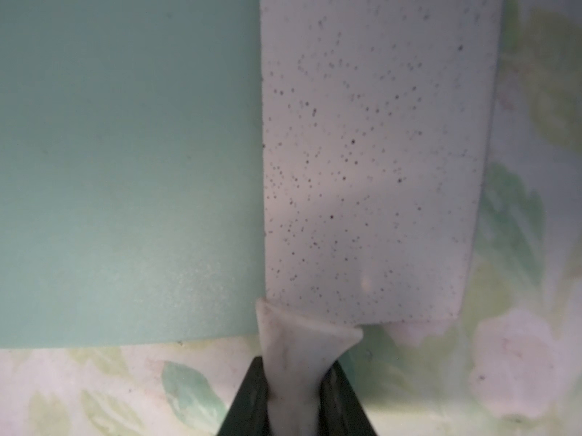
From this vantage point, how far off is the point at (87,169)? 3.2 inches
Depth to pixel (502,337), please. 3.6 inches
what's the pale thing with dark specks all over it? A flat white rectangular panel or sheet
How much is the distance from the point at (370,169) to the point at (87,169)? 3.7 inches
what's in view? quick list Green panel, speckled white panel, floral surface, gripper
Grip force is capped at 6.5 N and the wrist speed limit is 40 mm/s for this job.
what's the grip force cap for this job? The grip force is capped at 6.5 N.
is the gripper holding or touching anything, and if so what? Looks to be at the edge of the flat panels
